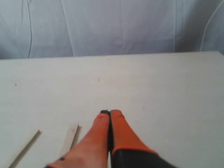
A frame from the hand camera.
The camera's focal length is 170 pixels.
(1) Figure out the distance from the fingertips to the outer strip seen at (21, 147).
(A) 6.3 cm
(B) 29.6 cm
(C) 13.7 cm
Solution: B
